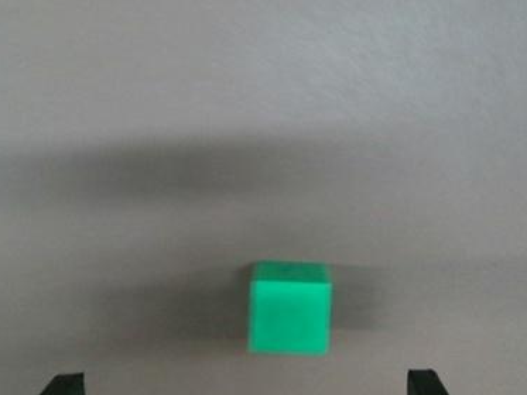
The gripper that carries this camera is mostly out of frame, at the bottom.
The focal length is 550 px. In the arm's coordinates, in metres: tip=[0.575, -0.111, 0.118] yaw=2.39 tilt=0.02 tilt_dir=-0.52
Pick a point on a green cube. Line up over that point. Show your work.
Green cube: at (290, 292)
Going straight down, the gripper lands at: (262, 291)
Error right in the picture ≈ 0.013 m
Error up in the picture ≈ 0.000 m
Picture right, in the arm's axes = (cos(yaw), sin(yaw)) = (cos(2.39), sin(2.39)) = (-0.731, 0.683)
Picture up, in the arm's axes = (-sin(yaw), cos(yaw)) = (-0.683, -0.731)
Move = error right · picture right + error up · picture up = 0.013 · (-0.731, 0.683) + 0.000 · (-0.683, -0.731) = (-0.010, 0.009) m
New position = tip + move = (0.575, -0.111) + (-0.010, 0.009) = (0.565, -0.102) m
Length of the move = √((-0.010)² + 0.009²) = 0.013 m
Lined up already (within 0.02 m)? 0.013 < 0.02, so yes
